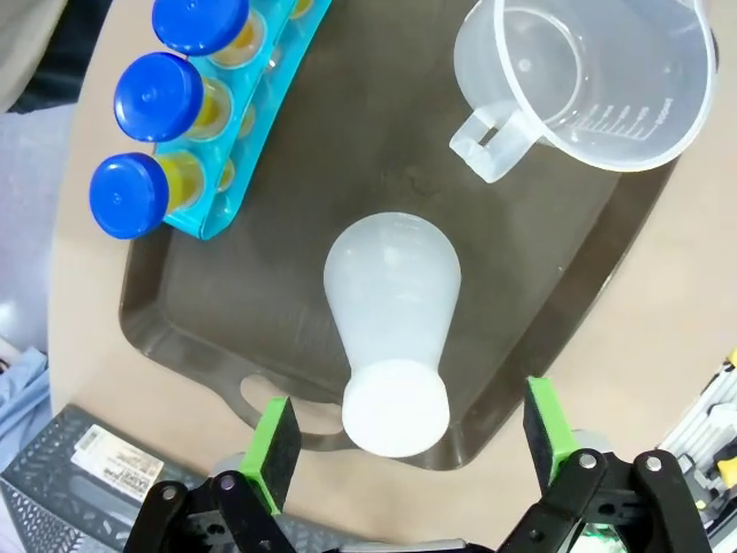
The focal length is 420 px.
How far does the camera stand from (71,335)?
308 millimetres

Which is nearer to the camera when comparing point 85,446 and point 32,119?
point 85,446

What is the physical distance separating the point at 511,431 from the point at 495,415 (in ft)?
0.186

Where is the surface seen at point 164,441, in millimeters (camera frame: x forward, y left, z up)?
(352, 203, -154)

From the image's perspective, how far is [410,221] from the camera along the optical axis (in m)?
0.247

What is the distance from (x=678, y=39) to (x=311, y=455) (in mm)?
387

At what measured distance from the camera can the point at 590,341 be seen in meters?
0.293

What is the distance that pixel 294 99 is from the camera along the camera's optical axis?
0.227m

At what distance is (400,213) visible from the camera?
0.831ft

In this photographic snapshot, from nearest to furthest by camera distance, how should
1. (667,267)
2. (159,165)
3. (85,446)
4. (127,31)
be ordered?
(159,165), (127,31), (667,267), (85,446)

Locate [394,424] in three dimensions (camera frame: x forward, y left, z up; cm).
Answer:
(14.1, -0.8, -4.9)

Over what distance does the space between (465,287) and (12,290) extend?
197.3 centimetres

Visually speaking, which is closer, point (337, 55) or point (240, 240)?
point (337, 55)

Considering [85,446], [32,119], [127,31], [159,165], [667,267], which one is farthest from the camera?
[32,119]

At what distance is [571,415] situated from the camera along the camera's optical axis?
0.323 metres

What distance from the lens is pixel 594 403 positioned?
318 mm

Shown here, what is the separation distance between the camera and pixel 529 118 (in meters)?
0.124

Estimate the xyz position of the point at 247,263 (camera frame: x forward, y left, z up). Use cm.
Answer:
(27.1, 8.4, 1.3)

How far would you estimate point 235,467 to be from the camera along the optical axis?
10.5cm

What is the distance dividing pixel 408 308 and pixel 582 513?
11.4 centimetres

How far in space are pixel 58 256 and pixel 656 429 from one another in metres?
0.574

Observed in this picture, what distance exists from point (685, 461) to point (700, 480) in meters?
0.068

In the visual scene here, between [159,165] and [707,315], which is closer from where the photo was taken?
[159,165]
